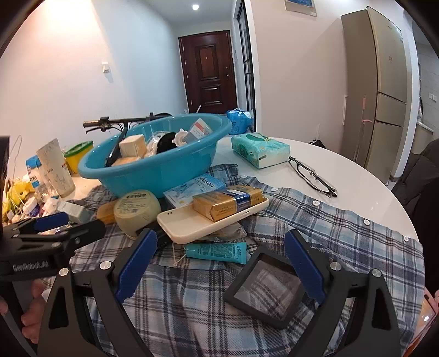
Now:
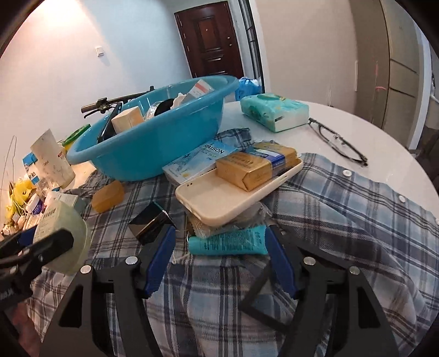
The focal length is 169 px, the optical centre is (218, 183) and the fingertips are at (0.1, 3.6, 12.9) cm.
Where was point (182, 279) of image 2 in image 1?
[178, 279]
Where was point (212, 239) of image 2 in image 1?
[203, 248]
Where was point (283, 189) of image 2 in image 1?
[260, 215]
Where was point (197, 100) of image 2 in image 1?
[196, 141]
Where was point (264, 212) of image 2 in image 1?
[241, 232]
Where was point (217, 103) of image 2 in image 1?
[212, 144]
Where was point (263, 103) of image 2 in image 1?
[251, 142]
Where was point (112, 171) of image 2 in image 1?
[119, 190]
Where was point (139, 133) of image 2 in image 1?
[145, 165]
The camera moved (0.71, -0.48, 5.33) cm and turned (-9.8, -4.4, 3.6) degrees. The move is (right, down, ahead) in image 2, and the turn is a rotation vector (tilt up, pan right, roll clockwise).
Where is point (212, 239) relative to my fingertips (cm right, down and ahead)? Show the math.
In image 1: (203, 248)
Lens distortion: too large to triangulate
Depth ≈ 14.3 cm
Right of the camera ≈ -0.6 cm
Down from the camera ≈ 5.0 cm
Offset = (right, down, depth) − fingertips = (-0.6, 5.0, 14.3) − (0.1, 3.6, 12.9) = (-0.7, 1.4, 1.4) cm
Between the fingers? maybe
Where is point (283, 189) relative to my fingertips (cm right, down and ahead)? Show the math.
In image 1: (260, 215)
Lens distortion: small
With the camera's turn undone = (260, 215) rotated by (9.8, 4.4, -3.6) degrees = (274, 183)
Shift in x = 274 − 283 = -9 px, too small to triangulate
Depth ≈ 16.6 cm
Right of the camera ≈ 6.7 cm
Down from the camera ≈ 0.7 cm
Offset = (right, down, depth) − fingertips = (6.7, 0.7, 16.6) − (0.1, 3.6, 12.9) = (6.6, -2.9, 3.7) cm
Between the fingers? no
